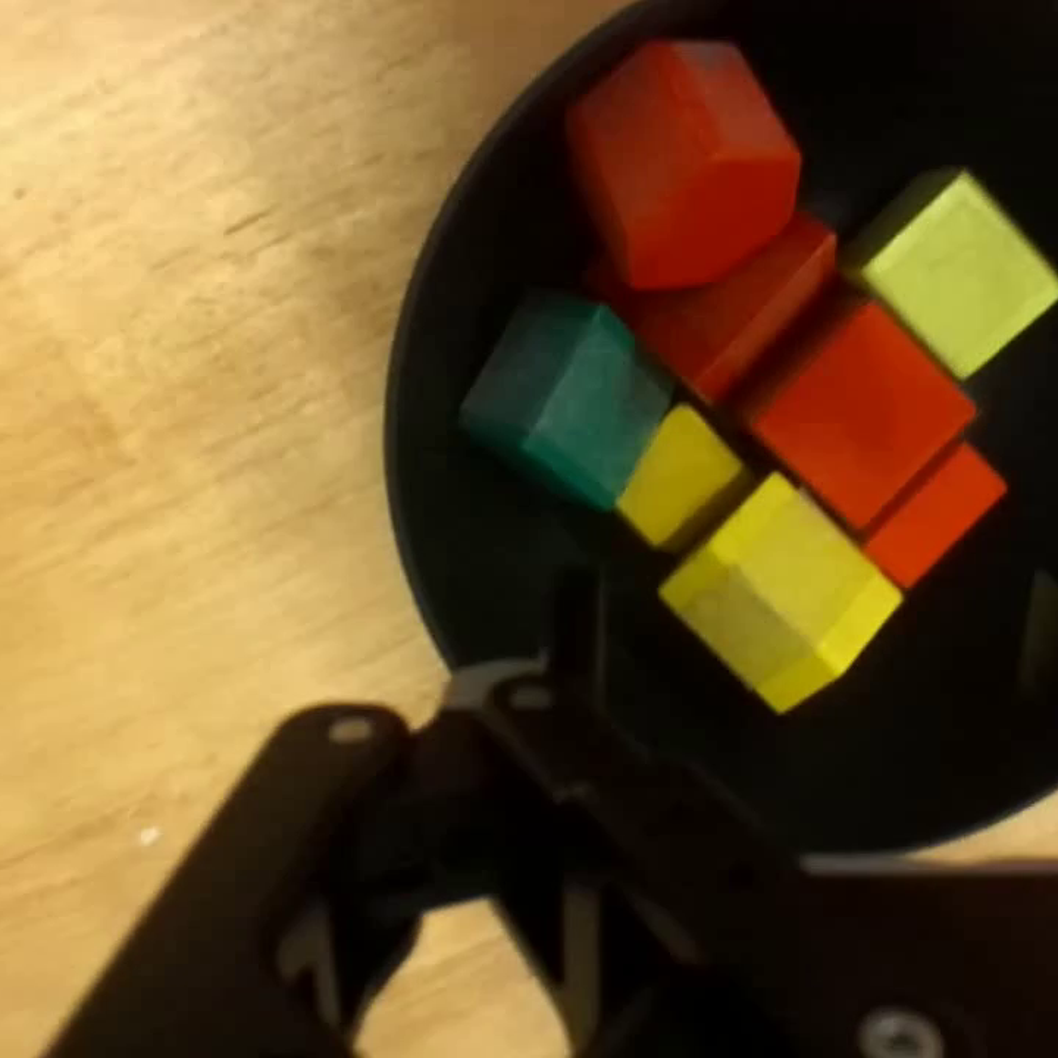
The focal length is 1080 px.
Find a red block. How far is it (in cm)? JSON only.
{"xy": [869, 412], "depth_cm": 22.5}
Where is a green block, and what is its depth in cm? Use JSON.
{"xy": [570, 397], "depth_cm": 21.6}
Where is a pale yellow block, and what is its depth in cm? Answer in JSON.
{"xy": [961, 275], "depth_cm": 21.6}
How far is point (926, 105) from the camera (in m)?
0.233
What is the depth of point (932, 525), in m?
0.239
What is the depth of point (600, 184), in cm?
19.9
